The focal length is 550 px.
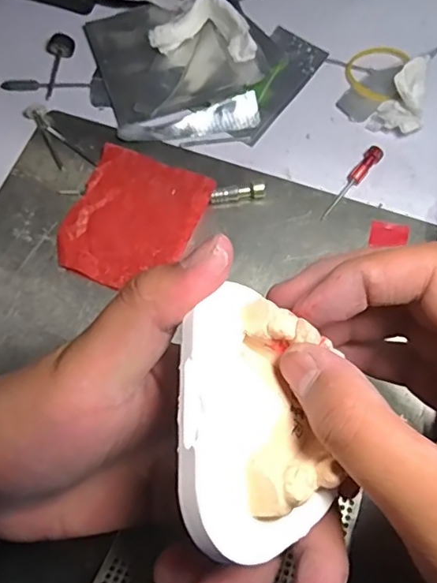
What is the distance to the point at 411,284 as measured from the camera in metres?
0.173

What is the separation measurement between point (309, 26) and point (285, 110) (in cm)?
7.3

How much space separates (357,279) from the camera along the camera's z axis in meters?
0.178

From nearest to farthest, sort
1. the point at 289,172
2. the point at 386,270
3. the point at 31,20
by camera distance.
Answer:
the point at 386,270 → the point at 289,172 → the point at 31,20

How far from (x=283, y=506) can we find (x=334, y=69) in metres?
0.295

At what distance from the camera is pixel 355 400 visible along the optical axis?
156 mm

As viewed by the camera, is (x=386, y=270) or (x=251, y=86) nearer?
(x=386, y=270)

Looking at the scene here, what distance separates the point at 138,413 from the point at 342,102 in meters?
0.247

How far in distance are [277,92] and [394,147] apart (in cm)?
8.4

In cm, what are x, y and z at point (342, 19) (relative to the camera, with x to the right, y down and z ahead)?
(8.7, -19.0, 36.9)

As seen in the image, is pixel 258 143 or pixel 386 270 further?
pixel 258 143

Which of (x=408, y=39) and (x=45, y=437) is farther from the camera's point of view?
(x=408, y=39)

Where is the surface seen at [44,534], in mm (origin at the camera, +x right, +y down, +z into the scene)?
(-65, 91, 218)

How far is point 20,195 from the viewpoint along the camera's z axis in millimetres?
335

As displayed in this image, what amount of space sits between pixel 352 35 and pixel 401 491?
0.318 meters

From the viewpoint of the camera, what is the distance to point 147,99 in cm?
34.9

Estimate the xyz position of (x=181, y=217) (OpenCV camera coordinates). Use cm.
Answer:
(-2.0, -4.3, 31.7)

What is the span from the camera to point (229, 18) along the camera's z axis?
33.4 centimetres

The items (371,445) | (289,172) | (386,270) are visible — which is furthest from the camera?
(289,172)

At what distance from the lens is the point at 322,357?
16.9cm

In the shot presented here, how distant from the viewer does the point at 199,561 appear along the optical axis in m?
0.192

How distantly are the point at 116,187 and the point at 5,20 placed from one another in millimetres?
162

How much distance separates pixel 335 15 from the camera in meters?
0.370
